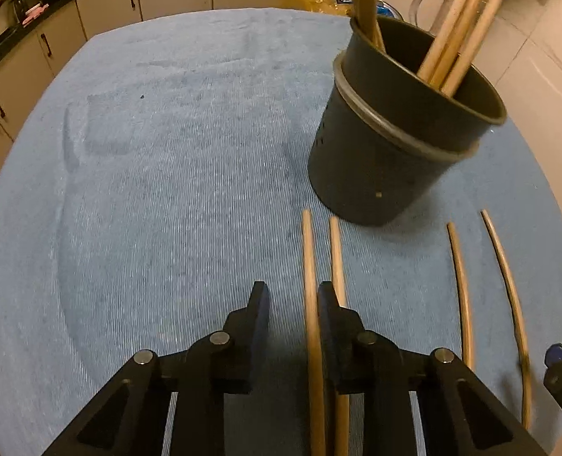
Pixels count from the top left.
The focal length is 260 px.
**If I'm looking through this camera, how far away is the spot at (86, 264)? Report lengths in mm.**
124 mm

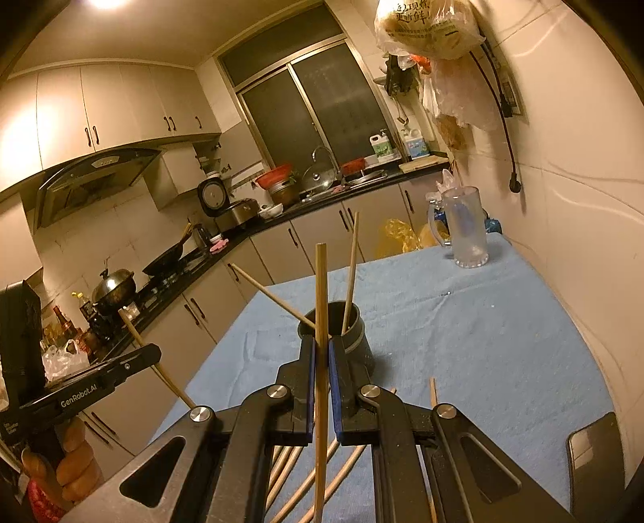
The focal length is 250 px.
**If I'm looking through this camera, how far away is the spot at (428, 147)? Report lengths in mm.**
1463 mm

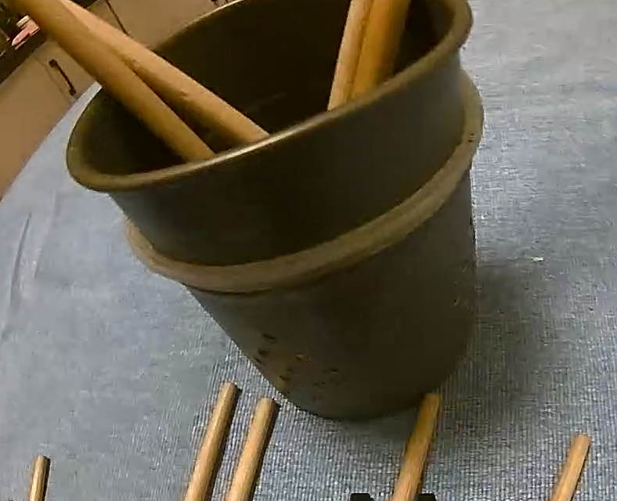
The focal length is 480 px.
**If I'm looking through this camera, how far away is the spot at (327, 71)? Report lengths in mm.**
120 mm

